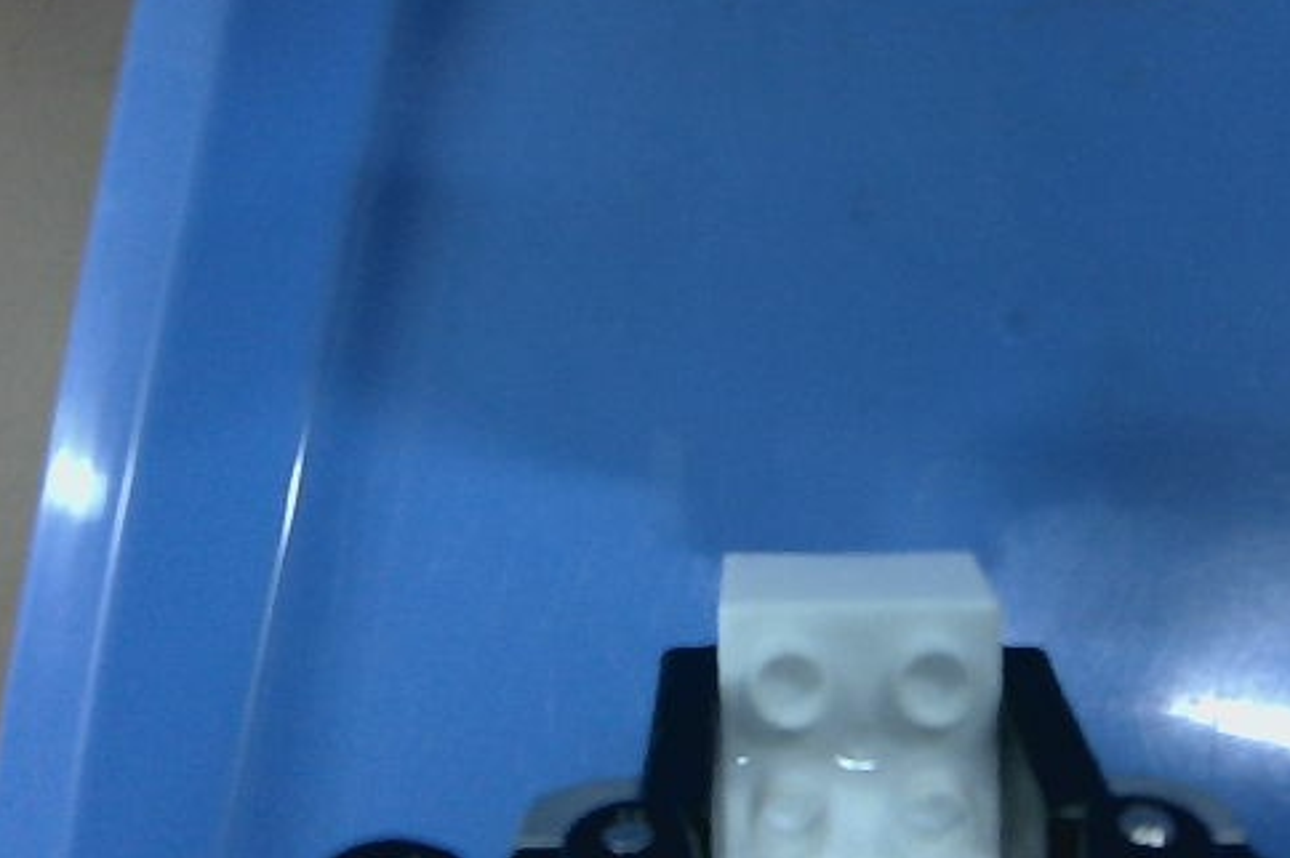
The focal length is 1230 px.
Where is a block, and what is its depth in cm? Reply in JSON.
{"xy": [859, 656], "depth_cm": 14.3}
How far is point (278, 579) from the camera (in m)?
0.197
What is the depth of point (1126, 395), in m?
0.186
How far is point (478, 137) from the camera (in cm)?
19.1
